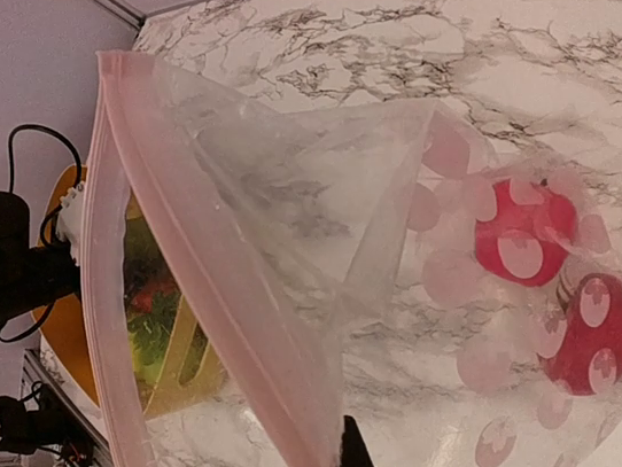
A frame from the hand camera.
How far is the spot at pixel column 535, row 356 from where the picture was taken in centimetres?
Answer:
26.2
Is the spot at pixel column 516, row 379 less than 20 cm away from where the picture was taken?
Answer:
no
The spot at pixel column 600, row 55 and the spot at pixel column 37, row 414: how much farther off is the second one in centimetres?
Answer:
22.5
Tell me whether the spot at pixel column 49, row 69 is closer to the camera than the spot at pixel column 446, row 445.
Answer:
no
Roughly how far is the spot at pixel column 395, row 297 from the spot at pixel column 516, row 379 in the actual scene in centimetres?
Answer:
12.4
